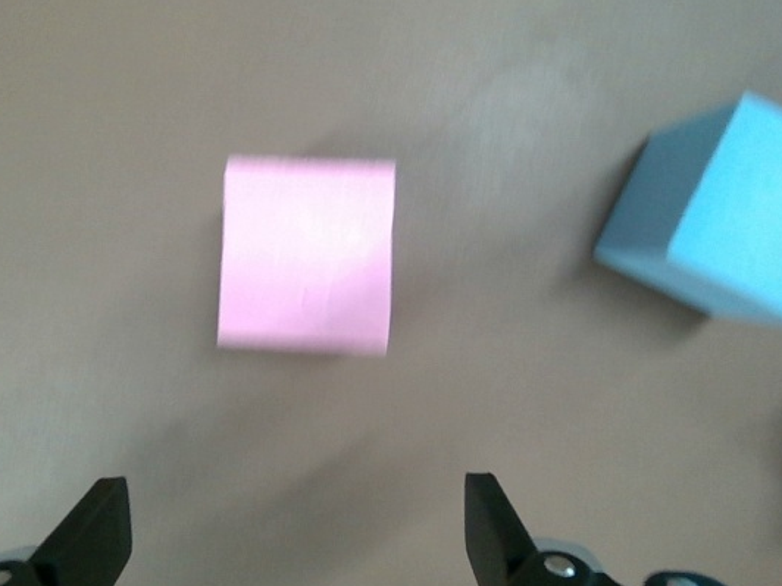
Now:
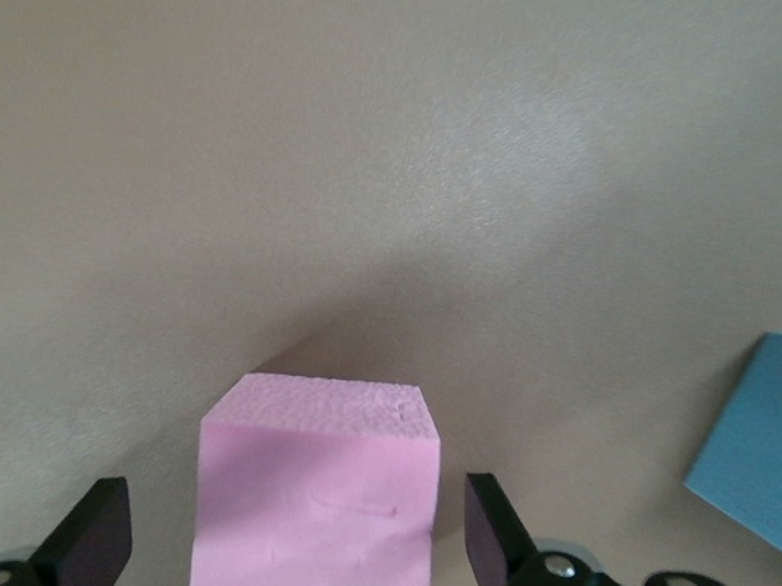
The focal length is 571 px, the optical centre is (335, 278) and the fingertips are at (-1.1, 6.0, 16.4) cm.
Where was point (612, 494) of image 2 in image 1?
[537, 268]
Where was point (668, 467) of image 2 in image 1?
[579, 244]
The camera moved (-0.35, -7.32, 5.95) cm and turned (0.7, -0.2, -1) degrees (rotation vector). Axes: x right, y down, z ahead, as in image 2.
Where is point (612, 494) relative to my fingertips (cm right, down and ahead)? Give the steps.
Match in image 1: (537, 268)
Lens distortion: small
With the camera's turn undone = (537, 268) rotated by (-0.7, 0.2, 1) degrees = (539, 279)
Disparity in y = 279 - 494 = -215 px
Pixels from centre = 279 - 278 = 1 px
Depth = (focal length * move down - pixels from centre * move ahead) / disparity = (571 * (-7.32) - 1 * 5.95) / (-215) = (-4179.72 - 5.95) / (-215) = -4185.67 / (-215) = 19.5 cm
Right of the camera ~ 9.6 cm
Down from the camera ~ 7.5 cm
Offset = (right, down, depth) - fingertips = (9.6, 7.5, 19.5) - (-1.1, 6.0, 16.4) = (10.7, 1.5, 3.1) cm
Between the fingers? no
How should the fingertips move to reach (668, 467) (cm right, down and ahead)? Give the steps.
Match in image 1: (579, 244)
Lens distortion: small
With the camera's turn undone = (579, 244) rotated by (-0.7, 0.2, 1) degrees = (582, 255)
Disparity in y = 255 - 467 = -212 px
Pixels from centre = 255 - 278 = -23 px
Depth = (focal length * move down - pixels from centre * move ahead) / disparity = (571 * (-7.32) - (-23) * 5.95) / (-212) = (-4179.72 - (-136.85)) / (-212) = -4042.87 / (-212) = 19.1 cm
Right of the camera ~ 11.3 cm
Down from the camera ~ 6.4 cm
Offset = (right, down, depth) - fingertips = (11.3, 6.4, 19.1) - (-1.1, 6.0, 16.4) = (12.4, 0.4, 2.7) cm
Between the fingers? no
